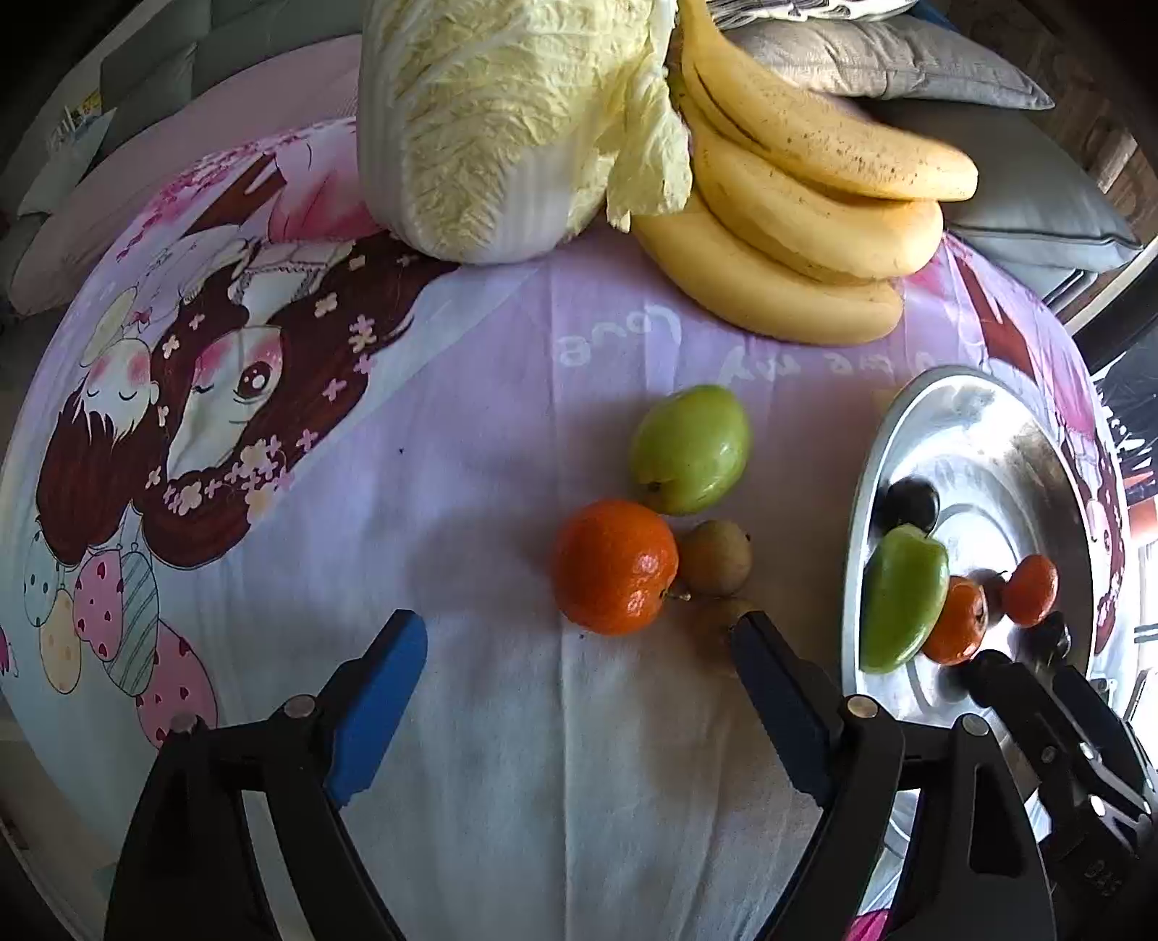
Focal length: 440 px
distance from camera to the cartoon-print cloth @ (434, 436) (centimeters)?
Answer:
15.4
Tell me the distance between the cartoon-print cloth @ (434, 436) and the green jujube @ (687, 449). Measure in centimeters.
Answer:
8.9
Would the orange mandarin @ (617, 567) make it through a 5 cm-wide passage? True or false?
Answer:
true
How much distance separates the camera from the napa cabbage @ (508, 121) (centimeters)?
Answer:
9.1
